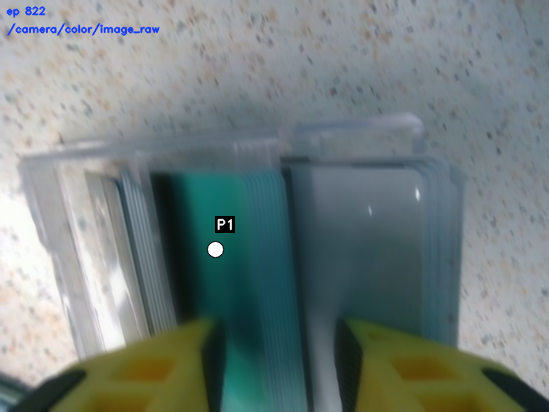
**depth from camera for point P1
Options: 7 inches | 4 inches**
4 inches

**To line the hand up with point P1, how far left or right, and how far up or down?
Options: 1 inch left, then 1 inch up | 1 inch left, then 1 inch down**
1 inch left, then 1 inch up

